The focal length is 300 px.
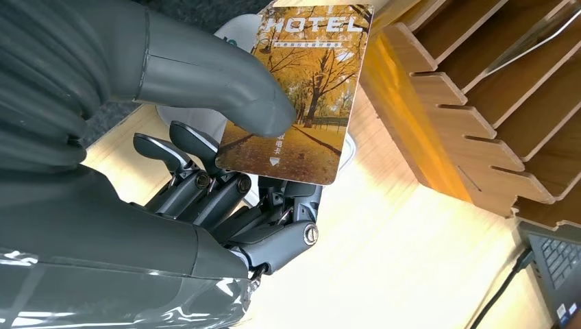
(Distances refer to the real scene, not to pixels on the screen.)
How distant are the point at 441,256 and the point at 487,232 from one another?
75 millimetres

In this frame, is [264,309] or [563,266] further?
[563,266]

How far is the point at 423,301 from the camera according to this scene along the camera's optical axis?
0.35 metres

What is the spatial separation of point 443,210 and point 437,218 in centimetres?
1.2

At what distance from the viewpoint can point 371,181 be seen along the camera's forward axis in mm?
307

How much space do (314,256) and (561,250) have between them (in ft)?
1.18

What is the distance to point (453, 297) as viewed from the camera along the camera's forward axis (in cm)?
36.4

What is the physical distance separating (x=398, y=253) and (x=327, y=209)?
0.355ft

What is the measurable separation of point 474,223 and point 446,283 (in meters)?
0.08

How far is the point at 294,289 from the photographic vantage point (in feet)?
0.93

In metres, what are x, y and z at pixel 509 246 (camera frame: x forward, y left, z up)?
(0.385, -0.290, -0.103)

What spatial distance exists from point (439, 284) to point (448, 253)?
4.0 cm

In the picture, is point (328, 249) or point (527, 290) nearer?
point (328, 249)

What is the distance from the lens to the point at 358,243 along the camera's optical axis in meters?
0.31

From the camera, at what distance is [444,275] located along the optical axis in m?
0.36

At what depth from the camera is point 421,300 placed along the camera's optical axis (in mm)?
346

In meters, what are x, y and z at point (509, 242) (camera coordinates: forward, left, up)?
(0.384, -0.289, -0.097)

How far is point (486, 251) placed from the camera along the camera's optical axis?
0.37 metres

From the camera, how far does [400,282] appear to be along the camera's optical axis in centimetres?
33.2

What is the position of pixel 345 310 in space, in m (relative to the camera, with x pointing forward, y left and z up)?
(0.307, -0.059, -0.148)
